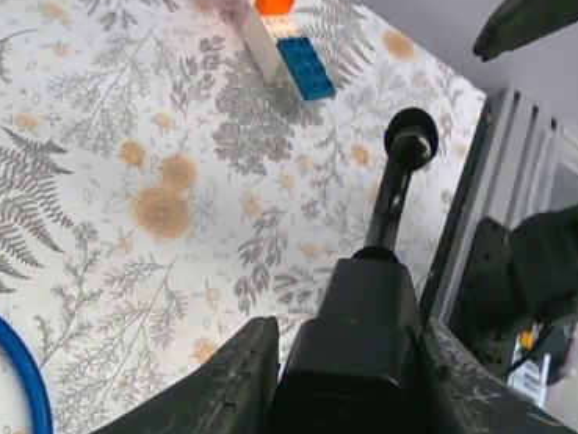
Is the spot at (492,32) set back farther from the camera than the spot at (530,265)? Answer: no
What distance is the spot at (199,160) from the camera at in cm? Answer: 58.5
Estimate the distance from the camera to the spot at (323,350). [cm] Answer: 11.5
How far is the spot at (259,224) from where the picture was taken in cm? Answer: 57.9
How far would I have to move to get from the spot at (259,224) to the spot at (412,35) in a straight line in cm? Answer: 36.9
Camera-wise, the spot at (412,35) or the spot at (160,19), which is closer? Answer: spot at (160,19)
How far is the spot at (199,160) from the spot at (530,265) in cm? Answer: 28.8
